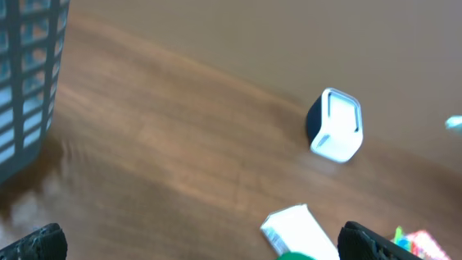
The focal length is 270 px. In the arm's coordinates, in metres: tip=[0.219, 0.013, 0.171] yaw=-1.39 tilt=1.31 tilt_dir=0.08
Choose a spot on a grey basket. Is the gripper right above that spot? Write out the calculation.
Grey basket: at (2, 29)
Going straight down, the gripper lands: below the picture
Offset right in the picture ≈ -0.128 m
Offset up in the picture ≈ 0.118 m
Picture right, in the arm's axes = (cos(yaw), sin(yaw)) = (cos(-1.39), sin(-1.39)) = (0.180, -0.984)
Picture up, in the arm's axes = (-sin(yaw), cos(yaw)) = (0.984, 0.180)
Move = offset right × picture right + offset up × picture up = -0.128 × (0.180, -0.984) + 0.118 × (0.984, 0.180) = (0.093, 0.147) m
Goal = tip + move = (0.219, 0.013) + (0.093, 0.147) = (0.312, 0.160) m
Length of the move = √(0.093² + 0.147²) = 0.174 m
Lined up (within 0.02 m)? 0.174 ≥ 0.02, so no
